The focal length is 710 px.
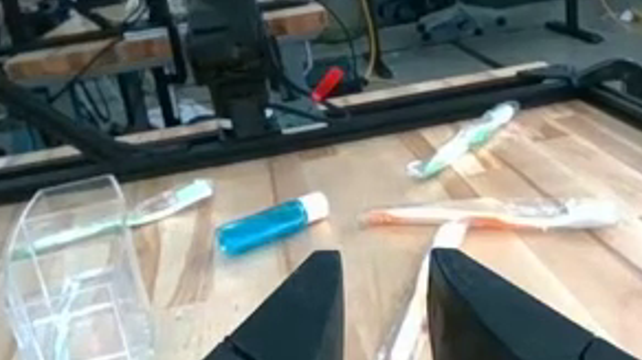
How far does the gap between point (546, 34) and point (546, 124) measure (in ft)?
13.326

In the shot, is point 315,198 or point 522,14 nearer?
point 315,198

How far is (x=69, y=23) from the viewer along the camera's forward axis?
2024mm

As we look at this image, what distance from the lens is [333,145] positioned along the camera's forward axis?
75.9 centimetres

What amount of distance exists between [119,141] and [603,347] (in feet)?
2.413

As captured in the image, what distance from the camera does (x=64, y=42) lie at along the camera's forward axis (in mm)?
1807

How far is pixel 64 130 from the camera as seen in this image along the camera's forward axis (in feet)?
2.393

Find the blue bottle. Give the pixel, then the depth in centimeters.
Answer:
(271, 222), 56.8 centimeters

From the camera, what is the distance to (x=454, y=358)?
0.330 ft

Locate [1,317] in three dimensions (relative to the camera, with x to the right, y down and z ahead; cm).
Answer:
(-22.9, 9.8, 51.9)

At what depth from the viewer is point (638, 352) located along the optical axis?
37.3 cm

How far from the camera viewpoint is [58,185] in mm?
748

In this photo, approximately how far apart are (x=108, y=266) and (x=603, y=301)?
368 millimetres

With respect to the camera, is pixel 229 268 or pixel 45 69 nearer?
pixel 229 268

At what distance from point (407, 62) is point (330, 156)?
142.55 inches

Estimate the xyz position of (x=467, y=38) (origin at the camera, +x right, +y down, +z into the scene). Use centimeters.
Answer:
(96.6, -93.7, 472.2)

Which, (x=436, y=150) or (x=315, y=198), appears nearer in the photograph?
(x=315, y=198)

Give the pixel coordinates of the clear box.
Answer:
(78, 304)

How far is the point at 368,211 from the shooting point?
58.7cm
